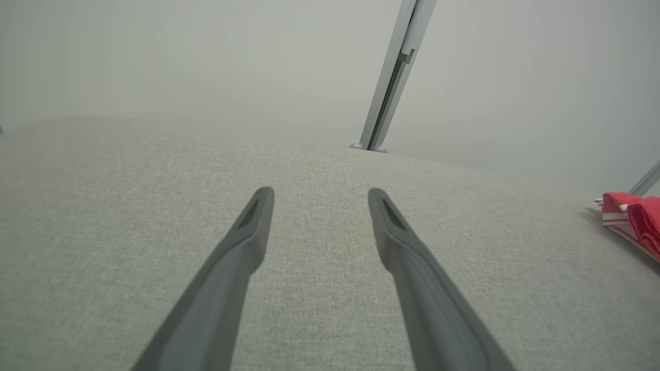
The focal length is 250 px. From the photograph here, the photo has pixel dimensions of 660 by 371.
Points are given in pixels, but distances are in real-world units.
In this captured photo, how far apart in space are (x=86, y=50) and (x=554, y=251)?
922 mm

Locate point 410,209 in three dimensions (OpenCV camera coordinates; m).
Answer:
(0.092, 0.036, 0.284)

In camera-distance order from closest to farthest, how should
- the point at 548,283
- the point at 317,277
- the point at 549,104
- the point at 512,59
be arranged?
the point at 317,277, the point at 548,283, the point at 512,59, the point at 549,104

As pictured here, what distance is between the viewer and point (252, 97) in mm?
633

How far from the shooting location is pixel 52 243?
173mm

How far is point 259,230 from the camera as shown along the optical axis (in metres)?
0.083

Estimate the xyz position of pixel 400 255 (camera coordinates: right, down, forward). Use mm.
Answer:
(21, 23, 74)

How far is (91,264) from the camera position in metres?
0.165

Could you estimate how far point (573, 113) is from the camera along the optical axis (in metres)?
0.705

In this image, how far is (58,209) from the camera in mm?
198

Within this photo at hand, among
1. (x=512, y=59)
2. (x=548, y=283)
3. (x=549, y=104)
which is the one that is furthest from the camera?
(x=549, y=104)

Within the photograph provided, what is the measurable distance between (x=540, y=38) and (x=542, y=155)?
369 mm

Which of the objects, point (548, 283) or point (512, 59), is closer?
point (548, 283)

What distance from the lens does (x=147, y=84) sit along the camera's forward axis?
0.596 m

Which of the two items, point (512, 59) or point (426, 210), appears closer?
point (426, 210)

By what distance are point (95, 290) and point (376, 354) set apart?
0.598ft

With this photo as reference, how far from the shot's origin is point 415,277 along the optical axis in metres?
0.067

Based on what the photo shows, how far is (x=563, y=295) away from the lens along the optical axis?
221 millimetres

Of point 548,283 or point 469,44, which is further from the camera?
point 469,44

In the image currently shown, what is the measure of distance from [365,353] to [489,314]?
0.109 m

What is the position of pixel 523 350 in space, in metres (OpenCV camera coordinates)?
(0.141, 0.125, 0.174)

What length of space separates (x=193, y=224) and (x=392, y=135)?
0.626 metres

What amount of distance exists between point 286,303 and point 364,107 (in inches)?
23.00
